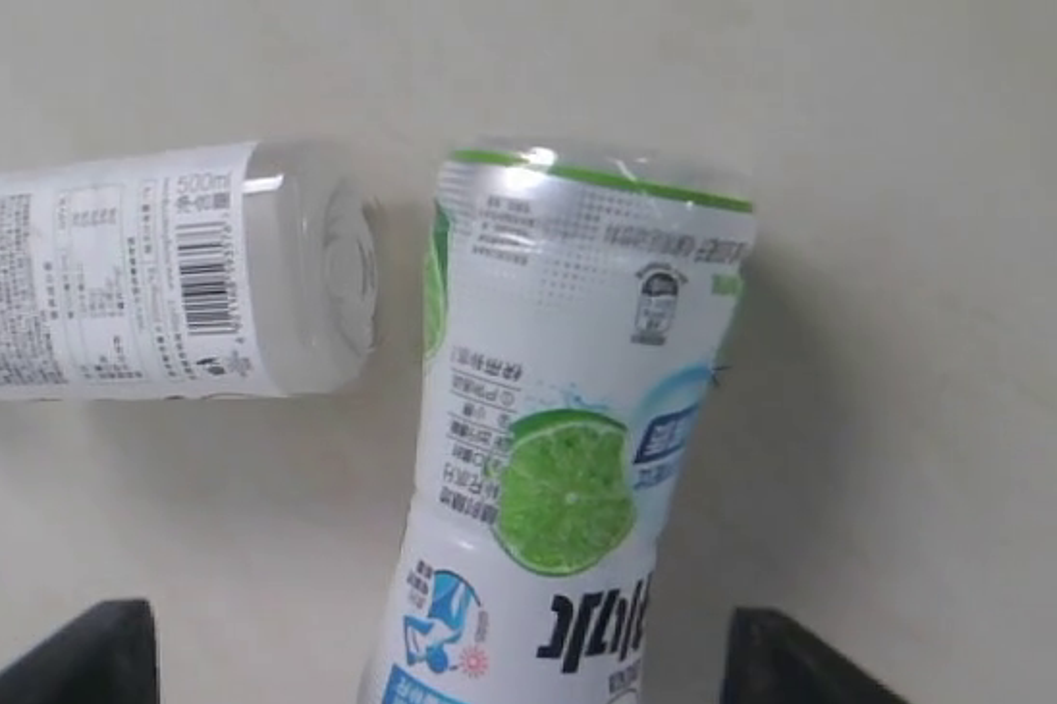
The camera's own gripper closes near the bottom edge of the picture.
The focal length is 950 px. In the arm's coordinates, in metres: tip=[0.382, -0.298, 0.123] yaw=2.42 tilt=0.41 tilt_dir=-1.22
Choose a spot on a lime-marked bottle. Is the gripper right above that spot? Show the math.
Lime-marked bottle: at (569, 502)
Going straight down, the gripper lands at: (588, 512)
Gap right in the image ~ -0.004 m
Gap up in the image ~ 0.002 m
Image right, in the arm's axes = (cos(yaw), sin(yaw)) = (cos(2.42), sin(2.42)) = (-0.751, 0.661)
Image up, in the arm's axes = (-sin(yaw), cos(yaw)) = (-0.661, -0.751)
Move = gap right * image right + gap up * image up = -0.004 * (-0.751, 0.661) + 0.002 * (-0.661, -0.751) = (0.002, -0.004) m
Target = tip + move = (0.382, -0.298) + (0.002, -0.004) = (0.384, -0.302) m
Length of the move = sqrt(0.002**2 + (-0.004)**2) = 0.004 m
Lined up (within 0.02 m)? 0.004 < 0.02, so yes
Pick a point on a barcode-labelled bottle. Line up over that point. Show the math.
Barcode-labelled bottle: at (118, 270)
Going straight down, the gripper lands at: (588, 512)
Gap right in the image ~ -0.111 m
Gap up in the image ~ 0.047 m
Image right, in the arm's axes = (cos(yaw), sin(yaw)) = (cos(2.42), sin(2.42)) = (-0.751, 0.661)
Image up, in the arm's axes = (-sin(yaw), cos(yaw)) = (-0.661, -0.751)
Move = gap right * image right + gap up * image up = -0.111 * (-0.751, 0.661) + 0.047 * (-0.661, -0.751) = (0.052, -0.109) m
Target = tip + move = (0.382, -0.298) + (0.052, -0.109) = (0.434, -0.407) m
Length of the move = sqrt(0.052**2 + (-0.109)**2) = 0.121 m
Lined up to begin with (within 0.02 m)? 0.121 >= 0.02, so no
